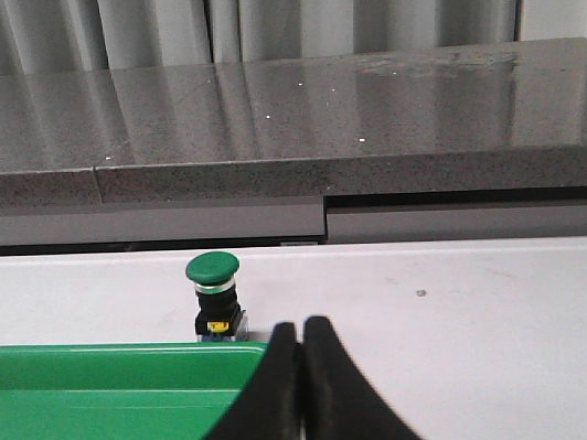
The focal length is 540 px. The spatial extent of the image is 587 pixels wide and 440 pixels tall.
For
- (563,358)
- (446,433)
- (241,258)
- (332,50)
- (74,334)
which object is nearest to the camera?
(446,433)

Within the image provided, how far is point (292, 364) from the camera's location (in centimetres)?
9.2

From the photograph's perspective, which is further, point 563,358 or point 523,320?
point 523,320

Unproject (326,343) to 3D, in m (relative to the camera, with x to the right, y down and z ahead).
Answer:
(0.006, 0.023, 0.100)

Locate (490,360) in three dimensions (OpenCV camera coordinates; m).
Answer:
(0.140, 0.100, 0.390)

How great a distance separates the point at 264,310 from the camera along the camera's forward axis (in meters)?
0.468

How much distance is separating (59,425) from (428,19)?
0.886 m

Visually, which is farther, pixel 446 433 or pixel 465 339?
pixel 465 339

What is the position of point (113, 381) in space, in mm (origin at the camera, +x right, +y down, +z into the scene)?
(-128, 114, 391)

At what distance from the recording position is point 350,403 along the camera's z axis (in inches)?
3.16

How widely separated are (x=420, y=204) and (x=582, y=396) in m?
0.240

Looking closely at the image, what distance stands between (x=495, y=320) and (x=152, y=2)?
33.85 inches

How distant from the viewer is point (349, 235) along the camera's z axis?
56.4 cm

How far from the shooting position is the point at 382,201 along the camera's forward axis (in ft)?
1.802

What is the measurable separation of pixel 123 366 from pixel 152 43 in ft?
2.663

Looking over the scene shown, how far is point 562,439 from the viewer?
1.063ft

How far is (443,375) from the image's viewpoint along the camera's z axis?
380mm

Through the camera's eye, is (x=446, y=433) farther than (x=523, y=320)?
No

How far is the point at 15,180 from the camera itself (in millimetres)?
551

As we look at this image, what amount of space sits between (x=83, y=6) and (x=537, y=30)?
2.752ft

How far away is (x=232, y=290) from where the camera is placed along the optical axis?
0.394 m

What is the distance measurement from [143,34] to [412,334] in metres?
0.848

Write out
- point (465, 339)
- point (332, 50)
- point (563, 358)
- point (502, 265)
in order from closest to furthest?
point (563, 358) → point (465, 339) → point (502, 265) → point (332, 50)
